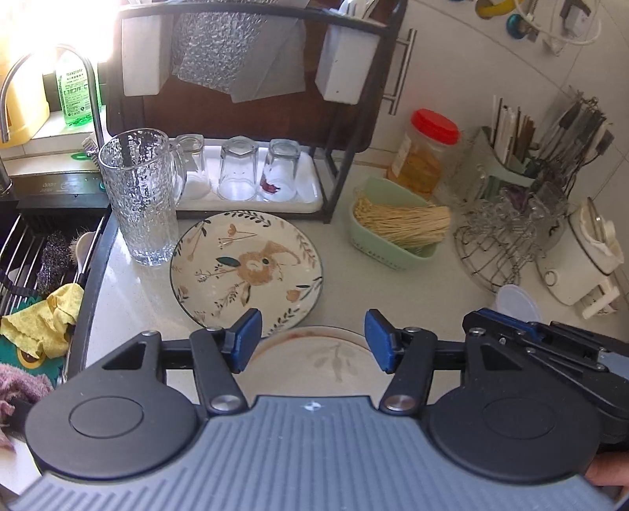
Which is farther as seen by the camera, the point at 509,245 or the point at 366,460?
the point at 509,245

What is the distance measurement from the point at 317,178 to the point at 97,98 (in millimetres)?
384

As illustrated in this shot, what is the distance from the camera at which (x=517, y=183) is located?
0.507 meters

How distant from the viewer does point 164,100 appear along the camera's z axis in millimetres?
332

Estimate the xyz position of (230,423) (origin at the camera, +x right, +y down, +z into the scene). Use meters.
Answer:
(-0.017, 0.037, 0.052)

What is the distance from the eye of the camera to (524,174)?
0.540 metres

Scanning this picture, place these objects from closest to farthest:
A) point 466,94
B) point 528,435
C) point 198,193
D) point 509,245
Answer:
point 528,435, point 198,193, point 466,94, point 509,245

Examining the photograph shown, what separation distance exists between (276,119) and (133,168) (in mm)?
236

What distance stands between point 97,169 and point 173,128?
208 millimetres

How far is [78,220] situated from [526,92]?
90.5 centimetres

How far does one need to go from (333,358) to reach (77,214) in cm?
45.2

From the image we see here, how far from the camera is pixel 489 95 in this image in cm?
45.7

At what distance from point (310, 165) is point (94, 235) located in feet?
1.284

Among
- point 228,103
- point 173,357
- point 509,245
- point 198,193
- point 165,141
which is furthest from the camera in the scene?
point 509,245

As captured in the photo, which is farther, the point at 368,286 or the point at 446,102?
the point at 446,102

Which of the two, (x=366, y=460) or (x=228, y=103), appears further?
(x=228, y=103)

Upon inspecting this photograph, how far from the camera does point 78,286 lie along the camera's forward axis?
0.984ft

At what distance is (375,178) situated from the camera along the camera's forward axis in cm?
45.6

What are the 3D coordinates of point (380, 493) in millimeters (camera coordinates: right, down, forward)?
(11, 41, 35)

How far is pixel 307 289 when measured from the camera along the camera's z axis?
0.359 meters

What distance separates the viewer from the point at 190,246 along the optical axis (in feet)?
1.163

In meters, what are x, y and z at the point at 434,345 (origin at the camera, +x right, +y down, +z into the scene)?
(0.042, 0.034, 0.091)

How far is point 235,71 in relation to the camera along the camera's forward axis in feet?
0.874
